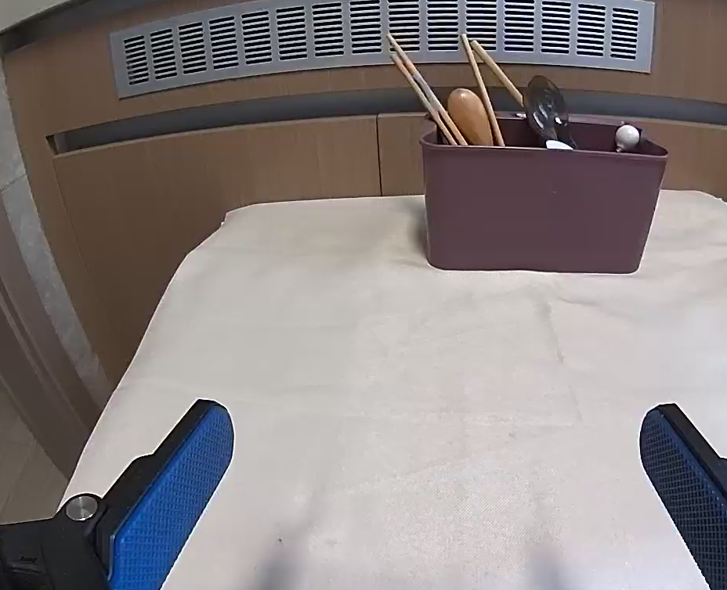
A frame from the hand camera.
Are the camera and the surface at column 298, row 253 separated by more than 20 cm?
Yep
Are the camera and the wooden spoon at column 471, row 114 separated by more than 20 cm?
Yep
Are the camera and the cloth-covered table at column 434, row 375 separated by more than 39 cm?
Nope
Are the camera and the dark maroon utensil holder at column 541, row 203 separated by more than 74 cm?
Nope
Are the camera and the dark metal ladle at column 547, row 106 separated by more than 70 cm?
Nope
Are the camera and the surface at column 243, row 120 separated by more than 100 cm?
Nope
